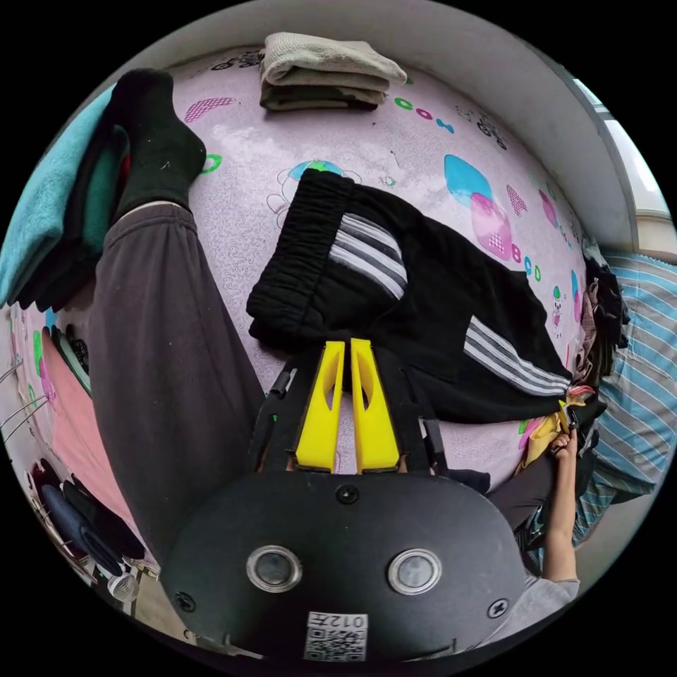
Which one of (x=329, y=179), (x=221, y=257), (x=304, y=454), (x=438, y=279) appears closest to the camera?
(x=304, y=454)

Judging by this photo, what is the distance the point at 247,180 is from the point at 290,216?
0.155 metres

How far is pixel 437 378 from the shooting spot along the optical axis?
343mm

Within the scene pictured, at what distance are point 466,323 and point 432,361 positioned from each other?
113 mm

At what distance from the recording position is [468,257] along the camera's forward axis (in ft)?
1.031

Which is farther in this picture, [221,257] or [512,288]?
[512,288]

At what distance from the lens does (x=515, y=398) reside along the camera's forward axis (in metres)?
0.421

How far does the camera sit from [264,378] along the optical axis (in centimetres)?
29.0

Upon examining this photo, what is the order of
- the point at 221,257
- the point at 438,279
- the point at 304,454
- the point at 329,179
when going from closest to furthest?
the point at 304,454 < the point at 329,179 < the point at 221,257 < the point at 438,279

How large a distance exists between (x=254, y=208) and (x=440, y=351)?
0.399 meters

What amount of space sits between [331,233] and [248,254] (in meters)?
0.133

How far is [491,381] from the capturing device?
380 millimetres

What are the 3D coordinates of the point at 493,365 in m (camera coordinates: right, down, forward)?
(0.341, 0.049, 0.375)

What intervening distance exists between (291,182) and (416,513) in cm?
39.3

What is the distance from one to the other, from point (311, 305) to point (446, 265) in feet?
0.863

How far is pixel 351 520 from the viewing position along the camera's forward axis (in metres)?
0.041

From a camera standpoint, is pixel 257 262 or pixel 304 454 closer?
pixel 304 454

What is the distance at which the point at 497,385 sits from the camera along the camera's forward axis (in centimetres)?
38.8

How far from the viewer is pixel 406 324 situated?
0.316m

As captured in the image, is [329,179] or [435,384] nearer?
[329,179]

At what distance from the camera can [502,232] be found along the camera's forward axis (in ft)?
1.200

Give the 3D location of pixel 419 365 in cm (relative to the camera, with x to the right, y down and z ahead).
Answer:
(13.3, 3.7, 32.8)

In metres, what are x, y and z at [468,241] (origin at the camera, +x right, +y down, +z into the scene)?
(0.244, -0.199, 0.311)
